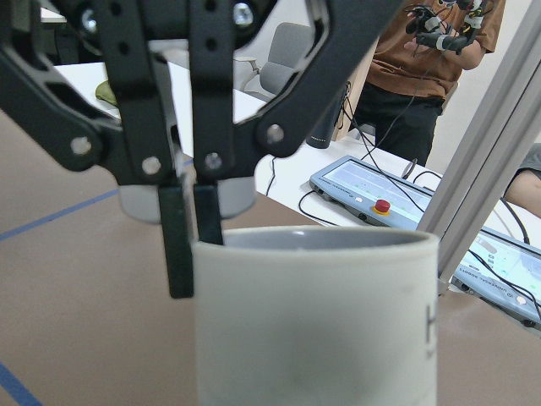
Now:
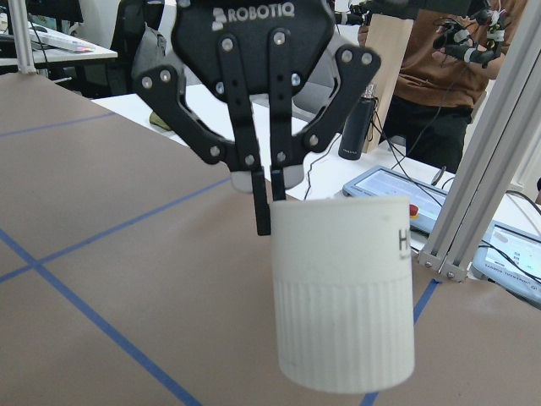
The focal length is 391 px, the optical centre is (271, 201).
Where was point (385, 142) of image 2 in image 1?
[355, 130]
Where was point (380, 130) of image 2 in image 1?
[351, 118]
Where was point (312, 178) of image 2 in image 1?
[277, 167]
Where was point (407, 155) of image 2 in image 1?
[377, 145]
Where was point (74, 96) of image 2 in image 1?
hidden
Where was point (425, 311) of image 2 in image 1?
hidden
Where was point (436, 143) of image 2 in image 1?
[406, 134]
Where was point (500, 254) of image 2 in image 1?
[474, 256]
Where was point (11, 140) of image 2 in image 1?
out of view
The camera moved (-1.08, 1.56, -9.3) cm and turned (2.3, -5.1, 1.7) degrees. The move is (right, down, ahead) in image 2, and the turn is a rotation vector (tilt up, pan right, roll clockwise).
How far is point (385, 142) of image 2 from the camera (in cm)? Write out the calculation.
Match in image 1: (355, 130)
Lens distortion: small
Without the rotation = (355, 130) rotated by (-2.3, 5.1, -1.7) degrees = (390, 142)
Parallax in x = 390 - 385 = 5 px, too small to triangulate
Estimated depth: about 137.7 cm
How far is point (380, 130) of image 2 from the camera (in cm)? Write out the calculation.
Match in image 1: (351, 118)
Lens distortion: small
Without the rotation = (351, 118) rotated by (-2.3, 5.1, -1.7) degrees = (385, 130)
Parallax in x = 385 - 380 = 5 px, too small to triangulate
Estimated depth: about 125.4 cm
